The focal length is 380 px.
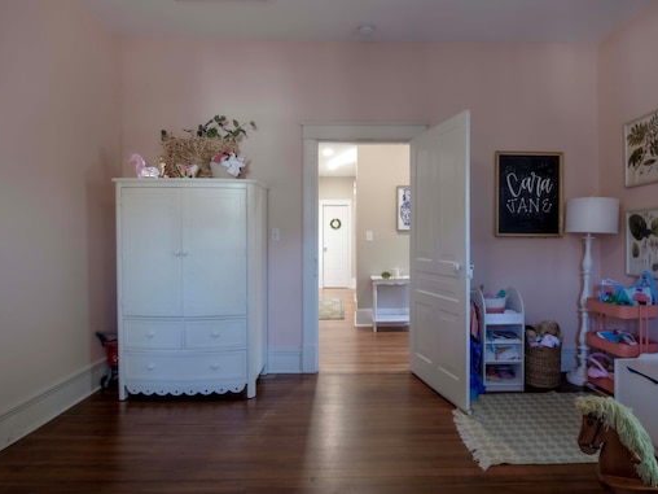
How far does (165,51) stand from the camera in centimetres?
335

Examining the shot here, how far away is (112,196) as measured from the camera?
3.24 m

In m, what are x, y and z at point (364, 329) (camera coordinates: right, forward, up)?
(0.46, 4.82, -1.05)

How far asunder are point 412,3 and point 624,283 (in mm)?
2624

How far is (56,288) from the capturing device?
266 centimetres

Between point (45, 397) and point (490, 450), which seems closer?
point (490, 450)

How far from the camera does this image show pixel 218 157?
2.95 metres

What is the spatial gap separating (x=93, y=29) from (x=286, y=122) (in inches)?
60.3

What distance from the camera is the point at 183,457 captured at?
6.91 feet

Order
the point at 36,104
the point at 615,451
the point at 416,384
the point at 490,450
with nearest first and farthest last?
the point at 615,451 < the point at 490,450 < the point at 36,104 < the point at 416,384

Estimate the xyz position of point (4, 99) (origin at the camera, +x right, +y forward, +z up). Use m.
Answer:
(-1.78, 2.28, 0.82)

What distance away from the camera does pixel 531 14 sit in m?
2.76

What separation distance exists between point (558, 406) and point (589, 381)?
0.51 meters

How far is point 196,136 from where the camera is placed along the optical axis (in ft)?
10.6

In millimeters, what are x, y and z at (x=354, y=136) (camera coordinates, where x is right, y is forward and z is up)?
(225, 3255, 936)

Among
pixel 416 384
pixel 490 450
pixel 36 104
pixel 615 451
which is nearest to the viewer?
pixel 615 451

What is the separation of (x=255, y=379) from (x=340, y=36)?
9.23 ft

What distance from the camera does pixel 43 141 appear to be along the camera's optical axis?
8.35 ft

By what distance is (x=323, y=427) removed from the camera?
236cm

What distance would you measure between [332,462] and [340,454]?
8cm

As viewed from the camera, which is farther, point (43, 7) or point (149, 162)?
point (149, 162)

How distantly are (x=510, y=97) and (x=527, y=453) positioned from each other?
2711 mm
